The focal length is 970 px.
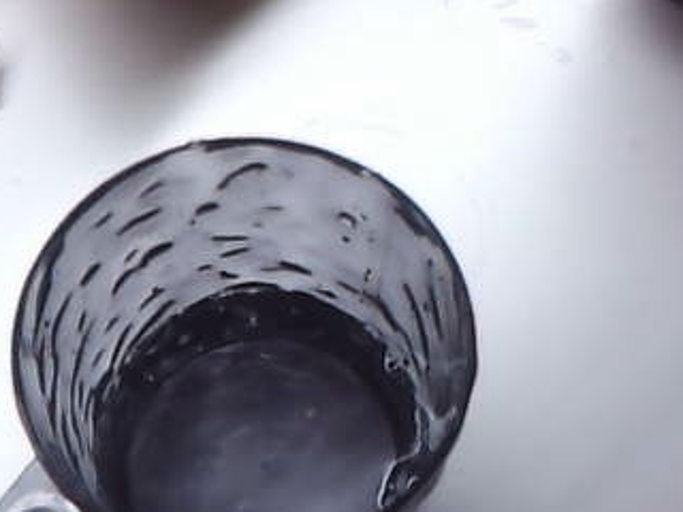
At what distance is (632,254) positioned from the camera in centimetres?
27.9

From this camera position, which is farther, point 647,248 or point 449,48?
point 449,48

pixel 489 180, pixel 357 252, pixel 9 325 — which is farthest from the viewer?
pixel 489 180

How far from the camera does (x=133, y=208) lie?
0.175 m

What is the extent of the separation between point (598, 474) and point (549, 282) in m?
0.056

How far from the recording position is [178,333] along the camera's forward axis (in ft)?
0.743

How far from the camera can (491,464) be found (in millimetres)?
248

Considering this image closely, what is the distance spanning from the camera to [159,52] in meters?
0.306

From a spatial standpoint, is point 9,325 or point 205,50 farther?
point 205,50

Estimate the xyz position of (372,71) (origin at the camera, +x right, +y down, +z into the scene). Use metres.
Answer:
(0.009, -0.057, 0.305)

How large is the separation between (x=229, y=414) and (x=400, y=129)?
105 mm

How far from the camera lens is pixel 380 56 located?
1.009 ft

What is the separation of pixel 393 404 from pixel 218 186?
0.269ft

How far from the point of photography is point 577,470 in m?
0.248

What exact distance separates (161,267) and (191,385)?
5.6 cm

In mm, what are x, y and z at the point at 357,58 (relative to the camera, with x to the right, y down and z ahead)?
(5, -61, 307)

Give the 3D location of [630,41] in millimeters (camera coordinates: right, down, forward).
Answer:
(90, -67, 314)

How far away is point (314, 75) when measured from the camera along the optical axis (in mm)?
304

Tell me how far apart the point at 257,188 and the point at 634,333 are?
131mm

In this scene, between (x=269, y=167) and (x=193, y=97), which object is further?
(x=193, y=97)

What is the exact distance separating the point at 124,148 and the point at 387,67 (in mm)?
84

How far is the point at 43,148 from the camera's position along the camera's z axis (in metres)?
0.288

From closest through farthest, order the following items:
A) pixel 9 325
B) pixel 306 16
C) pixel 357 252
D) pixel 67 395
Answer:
pixel 67 395 → pixel 357 252 → pixel 9 325 → pixel 306 16
